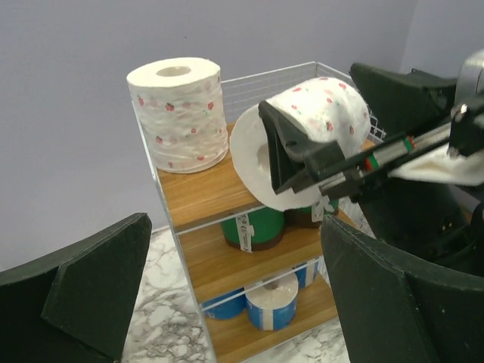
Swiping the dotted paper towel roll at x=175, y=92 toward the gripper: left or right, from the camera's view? right
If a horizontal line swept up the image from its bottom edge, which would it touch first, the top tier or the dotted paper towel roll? the top tier
